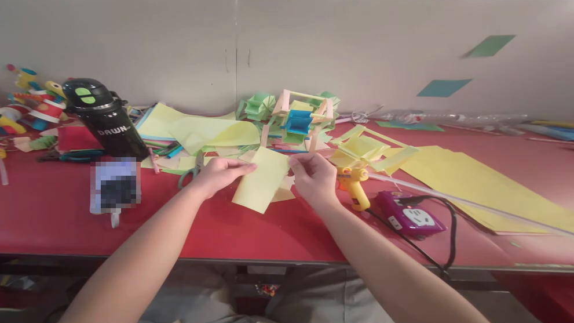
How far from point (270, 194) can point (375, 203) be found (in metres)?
0.23

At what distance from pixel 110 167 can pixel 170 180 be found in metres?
0.13

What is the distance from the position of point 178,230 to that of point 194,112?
0.57 metres

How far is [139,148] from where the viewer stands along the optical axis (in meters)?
0.37

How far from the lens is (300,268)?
45.1 cm

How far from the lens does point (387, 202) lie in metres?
0.40

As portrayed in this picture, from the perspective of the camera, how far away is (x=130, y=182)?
0.932ft

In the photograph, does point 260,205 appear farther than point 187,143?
No

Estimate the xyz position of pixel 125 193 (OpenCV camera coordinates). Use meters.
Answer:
(-0.291, 0.077, 0.268)

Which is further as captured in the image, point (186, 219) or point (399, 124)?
point (399, 124)

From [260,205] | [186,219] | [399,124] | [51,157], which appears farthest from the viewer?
[399,124]

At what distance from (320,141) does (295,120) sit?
0.17 metres

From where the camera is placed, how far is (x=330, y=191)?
31.0cm

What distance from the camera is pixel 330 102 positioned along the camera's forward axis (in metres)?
0.56

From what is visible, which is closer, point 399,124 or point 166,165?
point 166,165

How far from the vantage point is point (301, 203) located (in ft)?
1.25

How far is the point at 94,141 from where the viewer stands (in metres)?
0.35

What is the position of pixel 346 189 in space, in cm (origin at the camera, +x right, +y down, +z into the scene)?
(10.9, 7.1, 39.2)

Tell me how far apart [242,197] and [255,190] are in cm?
2.7

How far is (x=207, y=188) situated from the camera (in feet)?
0.88

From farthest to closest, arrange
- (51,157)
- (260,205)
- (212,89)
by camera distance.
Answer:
(212,89)
(51,157)
(260,205)

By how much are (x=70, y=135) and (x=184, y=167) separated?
31.4 cm

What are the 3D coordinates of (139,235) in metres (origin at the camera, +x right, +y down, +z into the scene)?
(-0.189, 0.130, 0.194)
